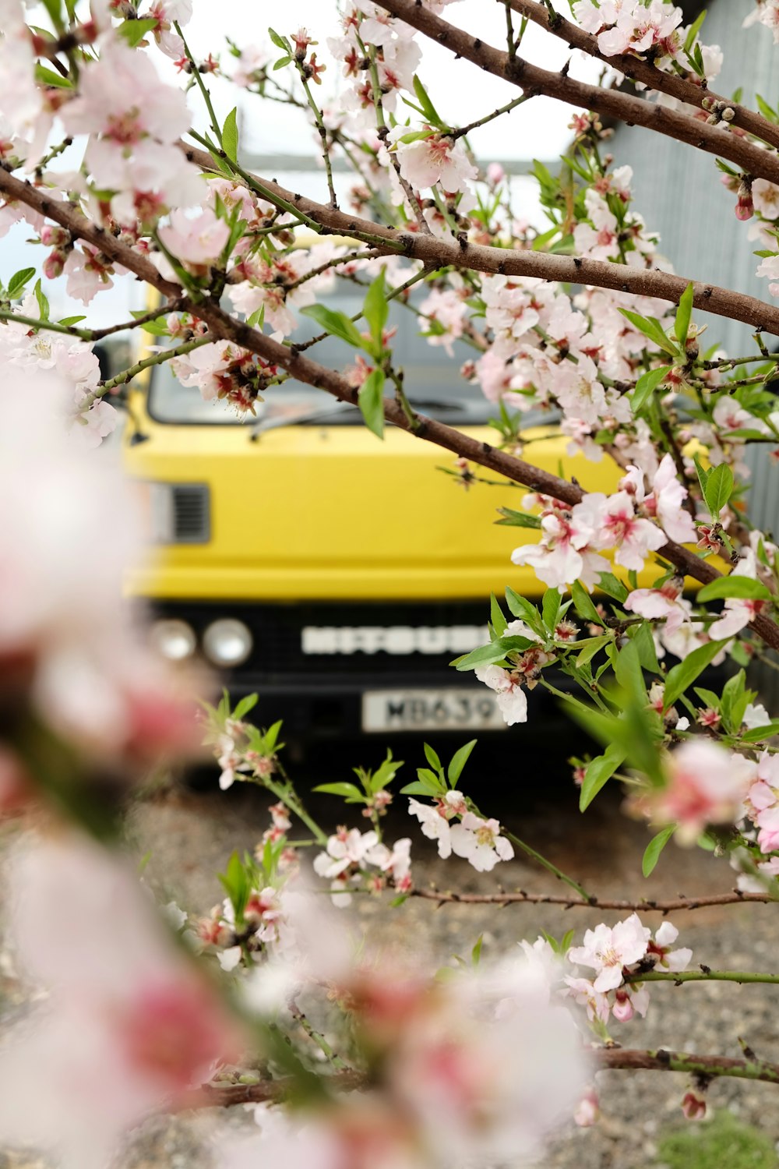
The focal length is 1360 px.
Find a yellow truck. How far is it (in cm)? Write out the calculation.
Position in the image: (331, 545)
Endpoints: (124, 450), (484, 615)
Span in pixels = √((484 - 124)² + (615 - 450)²) = 396 px
Physical span ≈ 108.7 cm
Depth = focal length · physical span / span in pixels = 1360 · 108.7 / 396 = 373.3 cm
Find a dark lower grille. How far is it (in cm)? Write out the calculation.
Position in the image: (348, 635)
Endpoints: (156, 612), (486, 637)
Span in pixels = √((486 - 156)² + (637 - 612)²) = 331 px
Physical span ≈ 92.2 cm
Depth = focal length · physical span / span in pixels = 1360 · 92.2 / 331 = 378.8 cm
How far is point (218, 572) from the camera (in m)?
3.713
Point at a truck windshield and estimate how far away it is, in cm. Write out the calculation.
Position in the image: (336, 354)
Endpoints: (149, 399), (477, 354)
Span in pixels = √((477 - 149)² + (399 - 354)²) = 331 px
Physical span ≈ 99.5 cm
Depth = focal length · physical span / span in pixels = 1360 · 99.5 / 331 = 408.8 cm
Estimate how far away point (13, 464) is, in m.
1.368
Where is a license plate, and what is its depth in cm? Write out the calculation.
Position in the image: (430, 710)
Endpoints: (362, 710), (498, 711)
Span in pixels = √((498 - 362)² + (711 - 710)²) = 136 px
Physical span ≈ 37.3 cm
Depth = focal length · physical span / span in pixels = 1360 · 37.3 / 136 = 373.0 cm
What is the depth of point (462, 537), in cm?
372.7
